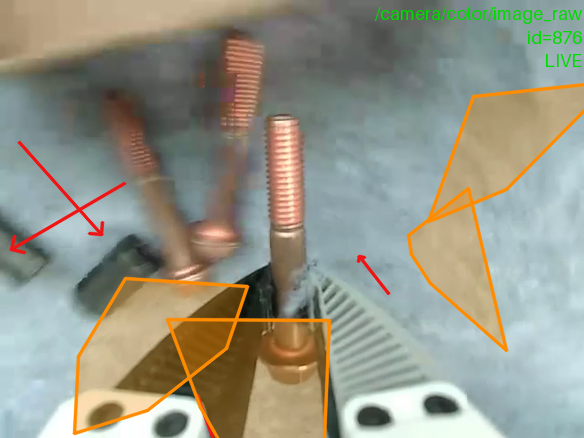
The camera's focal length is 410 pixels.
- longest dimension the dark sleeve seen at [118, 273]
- It measures roughly 35 mm.
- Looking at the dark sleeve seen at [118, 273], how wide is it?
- Somewhere near 17 mm.
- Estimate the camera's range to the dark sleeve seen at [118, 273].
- It's 151 mm away.
